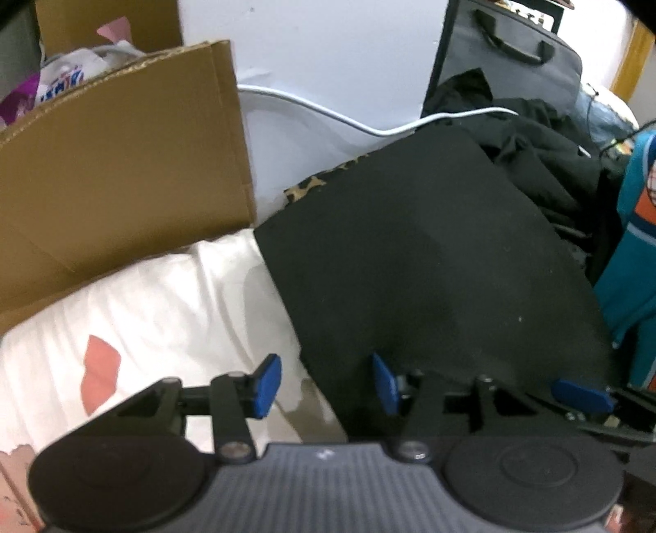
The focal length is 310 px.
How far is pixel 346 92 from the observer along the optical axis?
240 millimetres

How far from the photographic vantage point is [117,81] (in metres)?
0.119

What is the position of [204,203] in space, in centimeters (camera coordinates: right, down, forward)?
(-11.4, -8.0, 25.7)

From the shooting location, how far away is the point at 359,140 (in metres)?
0.292

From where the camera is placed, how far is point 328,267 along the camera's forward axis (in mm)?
175

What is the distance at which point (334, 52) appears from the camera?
20.0 cm

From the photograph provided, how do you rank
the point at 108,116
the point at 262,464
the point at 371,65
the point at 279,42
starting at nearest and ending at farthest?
1. the point at 262,464
2. the point at 108,116
3. the point at 279,42
4. the point at 371,65

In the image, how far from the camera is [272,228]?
189mm

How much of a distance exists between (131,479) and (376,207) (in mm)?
184

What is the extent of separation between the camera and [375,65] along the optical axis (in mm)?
222

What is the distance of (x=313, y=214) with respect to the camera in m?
0.188

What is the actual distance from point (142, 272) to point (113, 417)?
22.8cm

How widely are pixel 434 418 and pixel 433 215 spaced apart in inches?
5.85

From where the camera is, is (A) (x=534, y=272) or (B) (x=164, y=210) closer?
(A) (x=534, y=272)

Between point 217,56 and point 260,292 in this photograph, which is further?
point 260,292

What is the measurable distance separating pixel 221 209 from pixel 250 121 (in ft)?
0.295

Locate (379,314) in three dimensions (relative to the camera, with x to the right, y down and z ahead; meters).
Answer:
(0.029, 0.014, 0.164)

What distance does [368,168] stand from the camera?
0.202 m

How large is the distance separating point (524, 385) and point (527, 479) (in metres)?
0.152

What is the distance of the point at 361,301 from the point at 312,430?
0.097 metres

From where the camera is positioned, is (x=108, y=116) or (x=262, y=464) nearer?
(x=262, y=464)

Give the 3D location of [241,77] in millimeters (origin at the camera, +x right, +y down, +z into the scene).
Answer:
(-68, -169, 189)

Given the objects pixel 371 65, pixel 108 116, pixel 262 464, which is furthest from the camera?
pixel 371 65
